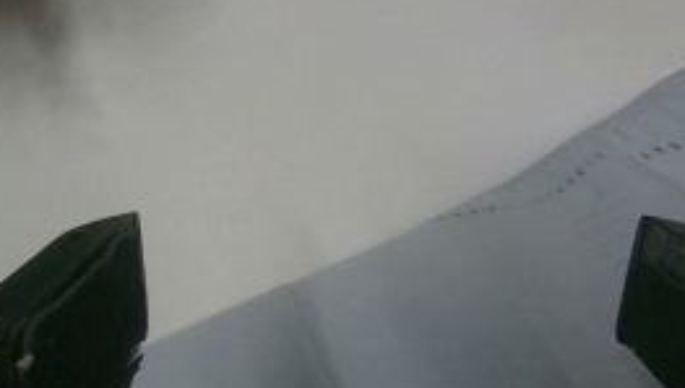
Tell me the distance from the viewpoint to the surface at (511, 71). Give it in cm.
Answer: 26.3
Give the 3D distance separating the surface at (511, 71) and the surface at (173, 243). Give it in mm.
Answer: 168
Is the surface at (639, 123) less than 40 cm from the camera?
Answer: Yes.
